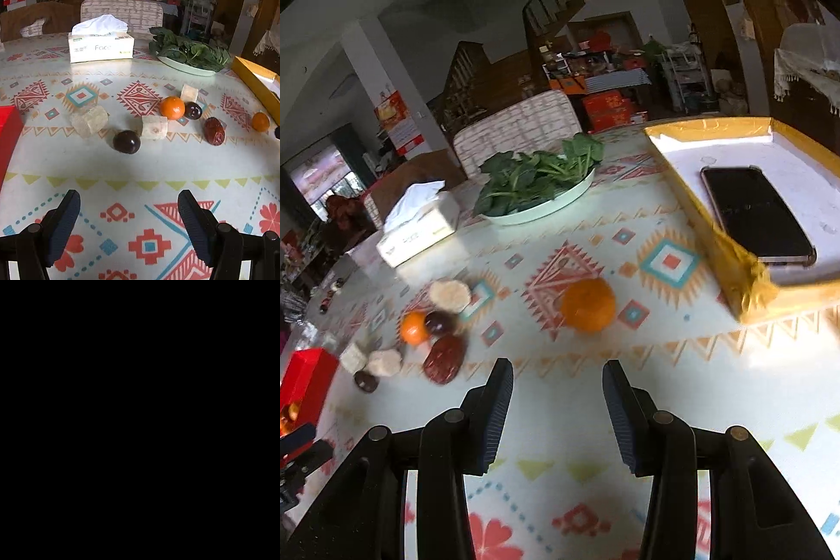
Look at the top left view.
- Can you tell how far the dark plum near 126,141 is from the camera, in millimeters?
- around 179 mm
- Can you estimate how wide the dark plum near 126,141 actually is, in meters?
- around 0.030 m
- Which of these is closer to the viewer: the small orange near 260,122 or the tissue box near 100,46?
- the small orange
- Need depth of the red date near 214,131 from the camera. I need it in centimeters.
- around 20.5 cm
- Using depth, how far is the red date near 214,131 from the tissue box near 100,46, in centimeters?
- around 27.6 cm
